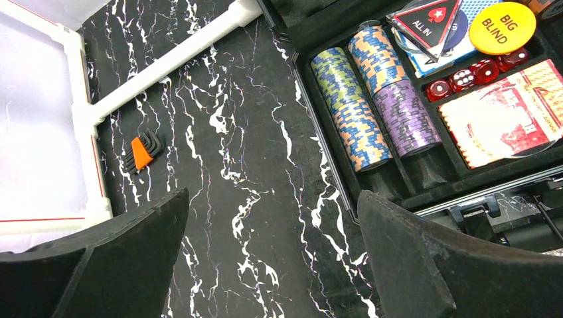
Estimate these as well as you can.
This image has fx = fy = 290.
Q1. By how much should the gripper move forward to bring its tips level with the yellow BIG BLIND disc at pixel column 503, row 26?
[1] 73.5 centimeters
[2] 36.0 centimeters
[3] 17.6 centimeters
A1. 3

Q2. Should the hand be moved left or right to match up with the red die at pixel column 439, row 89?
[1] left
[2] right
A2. 2

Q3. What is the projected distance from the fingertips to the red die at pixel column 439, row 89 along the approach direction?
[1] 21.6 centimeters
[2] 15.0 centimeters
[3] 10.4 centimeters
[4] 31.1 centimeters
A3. 2

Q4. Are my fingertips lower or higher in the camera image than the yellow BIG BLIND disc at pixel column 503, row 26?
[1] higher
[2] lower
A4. 2

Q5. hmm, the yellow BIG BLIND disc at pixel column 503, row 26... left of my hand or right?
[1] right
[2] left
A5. 1

